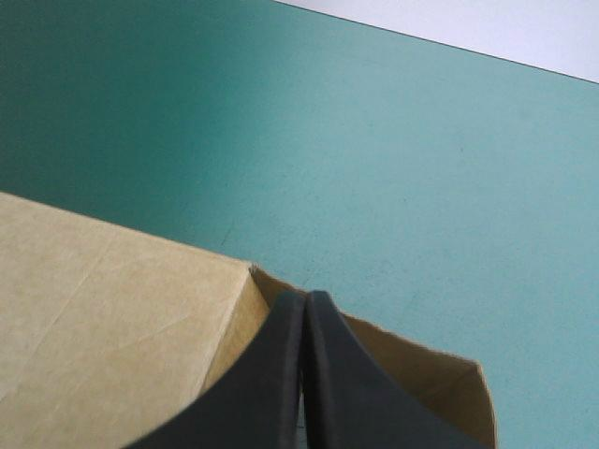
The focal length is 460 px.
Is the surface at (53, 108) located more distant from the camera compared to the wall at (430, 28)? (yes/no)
No
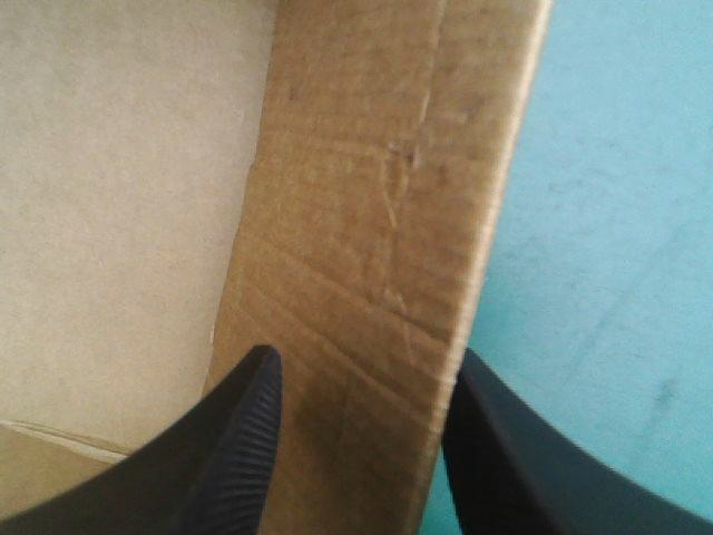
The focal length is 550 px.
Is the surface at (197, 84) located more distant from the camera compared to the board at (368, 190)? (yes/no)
Yes
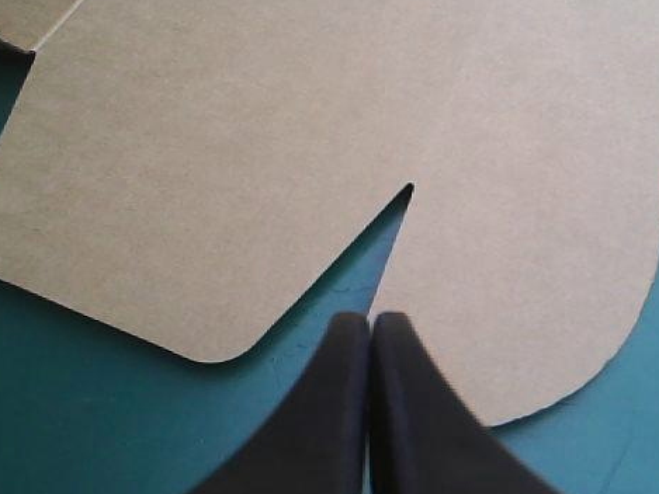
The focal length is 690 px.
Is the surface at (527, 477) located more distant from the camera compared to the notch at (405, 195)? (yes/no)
No
